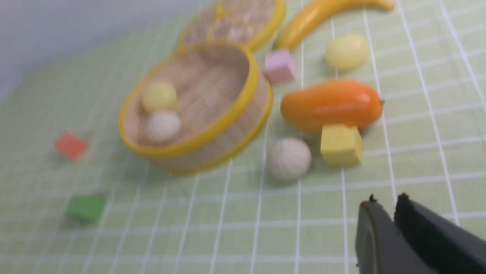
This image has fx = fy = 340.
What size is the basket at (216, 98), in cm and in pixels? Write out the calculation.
Actual size ≈ 21.6 cm
Edges: (131, 149), (260, 71)
Size in pixels = √((260 − 131)² + (149 − 71)²) = 151 px
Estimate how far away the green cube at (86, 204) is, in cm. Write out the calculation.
Actual size ≈ 4.3 cm
Edges: (81, 221), (89, 195)
Size in pixels = √((89 − 81)² + (221 − 195)²) = 27 px
Depth = focal length × actual size ÷ size in pixels = 340 × 4.3 ÷ 27 = 54.1 cm
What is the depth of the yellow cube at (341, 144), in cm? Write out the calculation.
Actual size ≈ 4.7 cm
Edges: (320, 144), (362, 144)
Size in pixels = 362 − 320 = 42 px
Depth = focal length × actual size ÷ size in pixels = 340 × 4.7 ÷ 42 = 38.0 cm
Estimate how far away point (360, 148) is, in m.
0.396
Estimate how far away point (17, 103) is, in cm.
109.8
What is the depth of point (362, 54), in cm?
48.7
